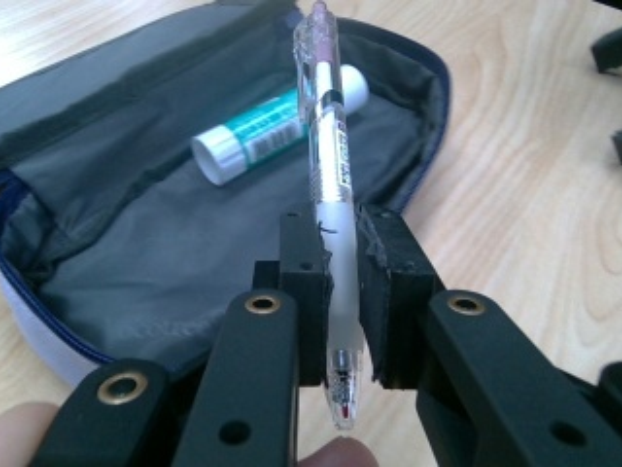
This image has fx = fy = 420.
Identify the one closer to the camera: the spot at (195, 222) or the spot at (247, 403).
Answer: spot at (247, 403)
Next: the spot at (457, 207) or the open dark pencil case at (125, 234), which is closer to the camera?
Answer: open dark pencil case at (125, 234)
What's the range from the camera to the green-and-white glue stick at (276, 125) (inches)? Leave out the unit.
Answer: 8.0
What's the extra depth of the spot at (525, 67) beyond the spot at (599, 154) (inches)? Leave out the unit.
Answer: 1.9
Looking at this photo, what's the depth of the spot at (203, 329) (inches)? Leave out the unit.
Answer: 5.9
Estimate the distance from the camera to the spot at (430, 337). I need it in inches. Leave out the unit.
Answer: 2.9
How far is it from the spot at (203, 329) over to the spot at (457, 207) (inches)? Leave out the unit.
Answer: 5.6
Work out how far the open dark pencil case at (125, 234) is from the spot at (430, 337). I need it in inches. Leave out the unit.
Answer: 6.0
